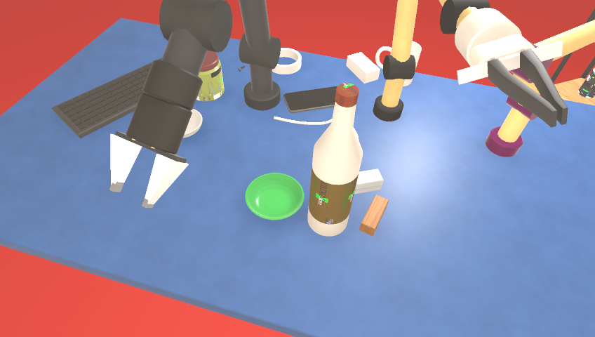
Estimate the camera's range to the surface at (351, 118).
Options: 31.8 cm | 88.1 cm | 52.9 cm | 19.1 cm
52.9 cm
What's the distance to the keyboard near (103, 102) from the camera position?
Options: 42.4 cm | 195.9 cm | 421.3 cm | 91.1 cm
91.1 cm
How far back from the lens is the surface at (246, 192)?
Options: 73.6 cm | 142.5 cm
73.6 cm
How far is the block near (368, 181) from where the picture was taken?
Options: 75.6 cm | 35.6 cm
75.6 cm
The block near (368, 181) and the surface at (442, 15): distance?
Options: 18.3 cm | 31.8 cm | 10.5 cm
31.8 cm
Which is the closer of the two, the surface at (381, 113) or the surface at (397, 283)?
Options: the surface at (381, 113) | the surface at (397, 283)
the surface at (397, 283)
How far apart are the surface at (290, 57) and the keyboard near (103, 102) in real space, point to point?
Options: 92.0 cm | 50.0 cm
50.0 cm
